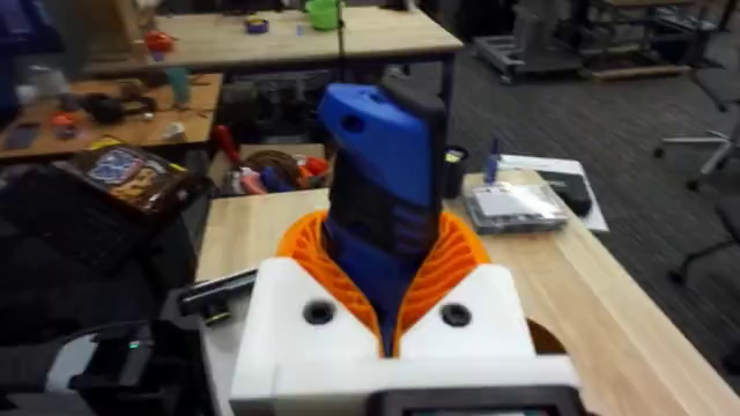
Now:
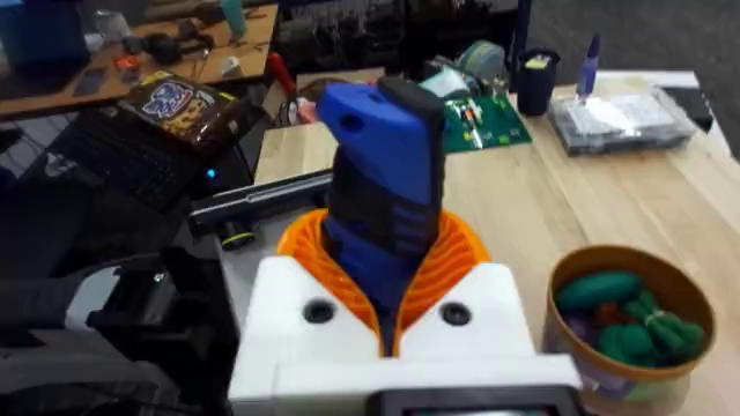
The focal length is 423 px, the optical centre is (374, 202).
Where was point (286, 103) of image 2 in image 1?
[230, 172]
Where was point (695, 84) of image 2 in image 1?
[580, 172]
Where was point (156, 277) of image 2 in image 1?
[132, 344]
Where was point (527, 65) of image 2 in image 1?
[444, 158]
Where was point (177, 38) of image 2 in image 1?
[118, 99]
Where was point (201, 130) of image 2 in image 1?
[151, 198]
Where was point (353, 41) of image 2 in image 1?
[291, 106]
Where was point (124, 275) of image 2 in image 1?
[101, 342]
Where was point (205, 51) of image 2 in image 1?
[146, 113]
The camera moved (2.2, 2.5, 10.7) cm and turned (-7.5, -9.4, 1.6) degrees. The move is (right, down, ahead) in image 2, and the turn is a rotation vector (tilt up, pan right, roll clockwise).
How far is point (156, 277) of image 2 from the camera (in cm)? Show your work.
Match in image 1: (132, 344)
Lens distortion: small
Corrected for the turn = (132, 344) rotated by (7.5, 9.4, -1.6) degrees = (226, 282)
Parallax in x = 226 - 156 = 70 px
Pixels from centre = 226 - 374 = -148 px
Depth = (focal length * move right - pixels from centre * move ahead) / parallax = (423 * 2.2 - (-148) * 10.7) / 70 = (930.6 - (-1583.6)) / 70 = 2514.2 / 70 = 35.9 cm
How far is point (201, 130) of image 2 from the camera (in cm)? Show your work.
Match in image 1: (151, 198)
Lens distortion: small
Corrected for the turn = (151, 198) rotated by (7.5, 9.4, -1.6) degrees = (231, 149)
Parallax in x = 231 - 201 = 30 px
Pixels from centre = 231 - 374 = -143 px
Depth = (focal length * move right - pixels from centre * move ahead) / parallax = (423 * 2.2 - (-143) * 10.7) / 30 = (930.6 - (-1530.1)) / 30 = 2460.7 / 30 = 82.0 cm
